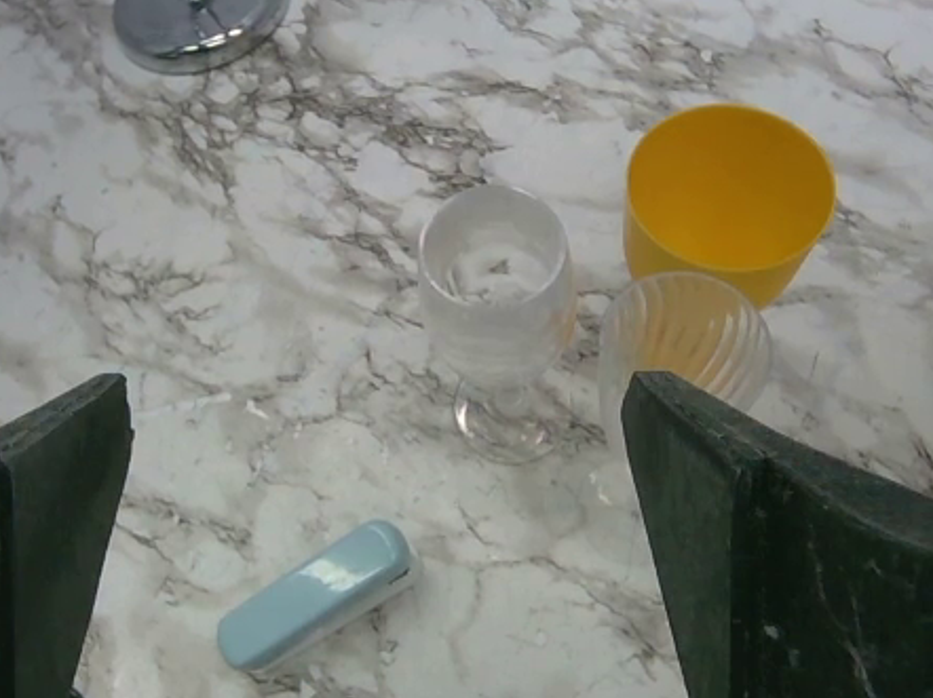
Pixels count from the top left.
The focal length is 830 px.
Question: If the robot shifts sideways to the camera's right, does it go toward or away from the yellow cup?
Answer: toward

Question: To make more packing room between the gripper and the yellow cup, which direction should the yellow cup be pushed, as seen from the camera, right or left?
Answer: right

